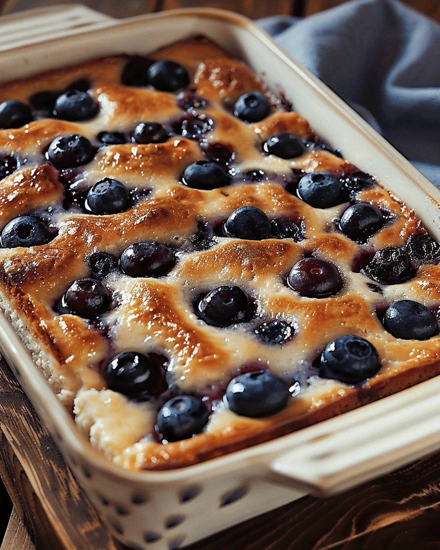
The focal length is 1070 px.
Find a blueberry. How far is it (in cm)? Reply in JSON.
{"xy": [257, 393], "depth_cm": 29.0}
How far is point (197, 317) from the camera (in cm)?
31.8
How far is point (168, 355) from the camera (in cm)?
30.6
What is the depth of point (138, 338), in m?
0.310
